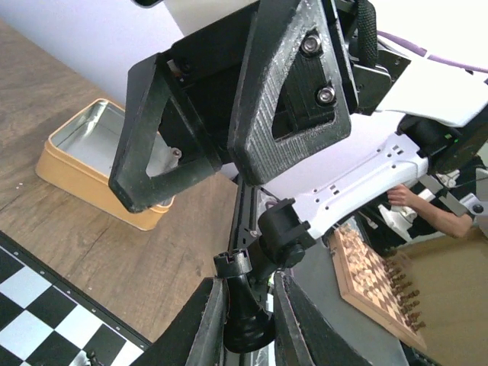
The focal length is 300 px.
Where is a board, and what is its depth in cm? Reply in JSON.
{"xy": [367, 286], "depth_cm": 73.5}
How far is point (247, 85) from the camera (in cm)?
8.9
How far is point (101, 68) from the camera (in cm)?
66.8
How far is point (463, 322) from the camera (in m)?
0.804
